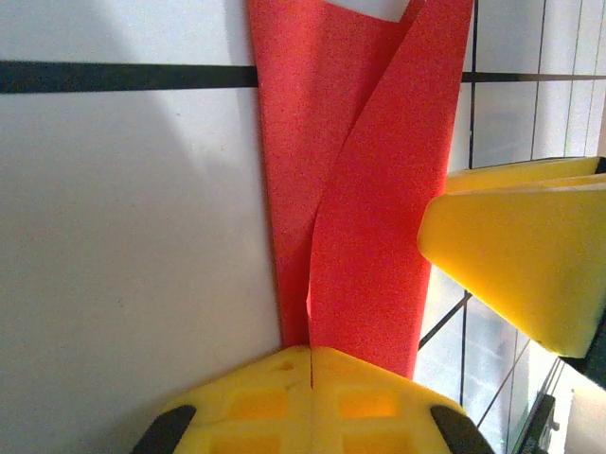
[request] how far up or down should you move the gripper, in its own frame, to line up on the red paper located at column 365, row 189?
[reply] Up: 39 millimeters.
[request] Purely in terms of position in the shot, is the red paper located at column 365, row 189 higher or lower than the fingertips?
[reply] Higher.
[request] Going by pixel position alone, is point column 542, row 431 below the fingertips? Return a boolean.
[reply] True.
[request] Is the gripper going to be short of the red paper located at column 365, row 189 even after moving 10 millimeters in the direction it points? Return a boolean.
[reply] True
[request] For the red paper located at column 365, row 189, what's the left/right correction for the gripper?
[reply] Right: 14 millimeters.
